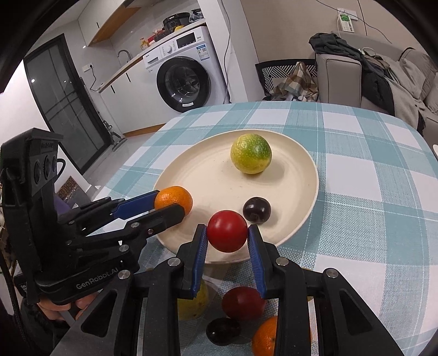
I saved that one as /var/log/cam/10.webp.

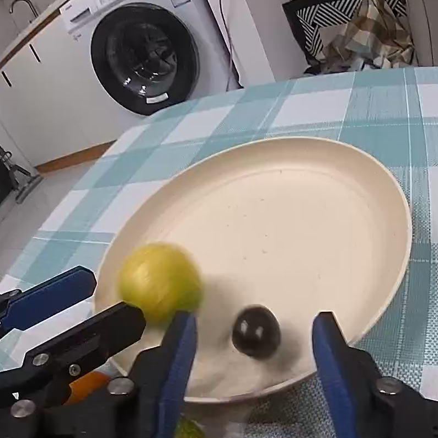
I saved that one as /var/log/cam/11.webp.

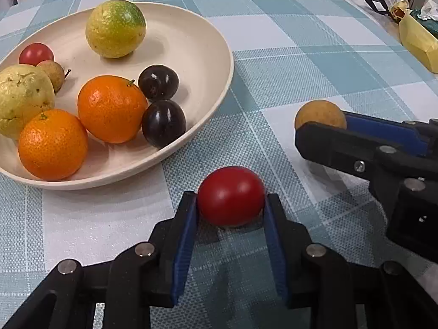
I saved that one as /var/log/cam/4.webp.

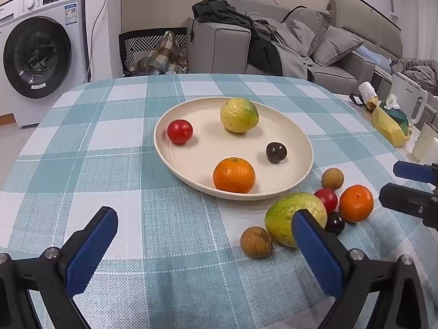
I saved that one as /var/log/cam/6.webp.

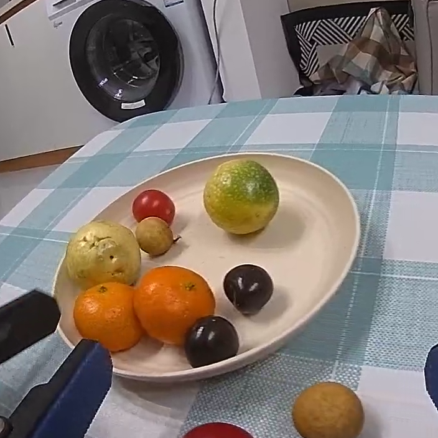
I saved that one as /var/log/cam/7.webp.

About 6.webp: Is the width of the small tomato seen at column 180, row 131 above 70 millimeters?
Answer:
no
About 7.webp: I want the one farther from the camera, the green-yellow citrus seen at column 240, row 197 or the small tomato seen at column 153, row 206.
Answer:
The small tomato is deeper.
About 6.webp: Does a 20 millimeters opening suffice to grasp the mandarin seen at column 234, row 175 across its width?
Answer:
no
